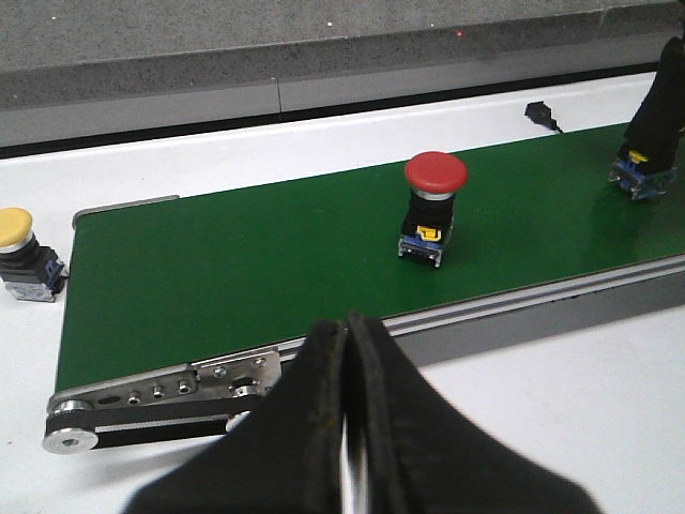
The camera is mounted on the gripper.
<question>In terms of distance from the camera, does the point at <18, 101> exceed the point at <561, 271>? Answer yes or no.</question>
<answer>yes</answer>
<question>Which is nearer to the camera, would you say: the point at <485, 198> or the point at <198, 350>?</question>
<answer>the point at <198, 350></answer>
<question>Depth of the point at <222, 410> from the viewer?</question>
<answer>about 31.5 cm</answer>
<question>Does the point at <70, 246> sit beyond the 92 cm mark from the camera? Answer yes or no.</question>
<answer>no</answer>
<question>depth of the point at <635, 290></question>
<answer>about 39.0 cm</answer>
